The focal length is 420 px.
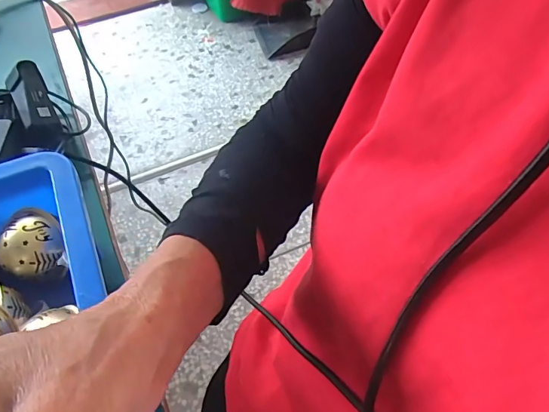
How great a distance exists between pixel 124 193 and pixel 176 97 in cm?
46.7

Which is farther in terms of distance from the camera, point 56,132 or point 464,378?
point 56,132

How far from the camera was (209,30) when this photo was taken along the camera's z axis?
174.4cm

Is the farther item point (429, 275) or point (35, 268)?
point (35, 268)

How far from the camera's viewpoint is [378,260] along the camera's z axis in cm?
20.5

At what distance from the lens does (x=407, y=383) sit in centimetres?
20.5

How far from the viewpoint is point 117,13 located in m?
1.743

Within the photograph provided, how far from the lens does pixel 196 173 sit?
1.350m

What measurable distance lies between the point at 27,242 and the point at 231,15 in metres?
1.674

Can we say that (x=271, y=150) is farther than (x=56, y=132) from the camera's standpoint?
No

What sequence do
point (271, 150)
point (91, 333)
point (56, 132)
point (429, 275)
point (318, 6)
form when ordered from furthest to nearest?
1. point (318, 6)
2. point (56, 132)
3. point (271, 150)
4. point (429, 275)
5. point (91, 333)

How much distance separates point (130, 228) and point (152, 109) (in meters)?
0.507

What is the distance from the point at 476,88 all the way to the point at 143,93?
1537mm

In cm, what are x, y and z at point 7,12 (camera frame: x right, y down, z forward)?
(-35.4, -25.7, 53.5)

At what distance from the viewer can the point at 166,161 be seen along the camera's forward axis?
53.81 inches

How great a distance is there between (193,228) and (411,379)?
0.128 m

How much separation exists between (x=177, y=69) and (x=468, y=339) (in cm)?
163.0

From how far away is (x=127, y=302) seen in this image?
0.167 meters

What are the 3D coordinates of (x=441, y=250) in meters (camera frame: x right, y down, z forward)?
(0.068, 0.018, 0.181)

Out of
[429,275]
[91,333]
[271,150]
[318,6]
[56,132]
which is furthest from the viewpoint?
[318,6]

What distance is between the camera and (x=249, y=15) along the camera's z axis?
1728 millimetres

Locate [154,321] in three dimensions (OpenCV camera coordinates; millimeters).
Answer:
(-47, 45, 164)

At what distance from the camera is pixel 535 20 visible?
15.6 centimetres
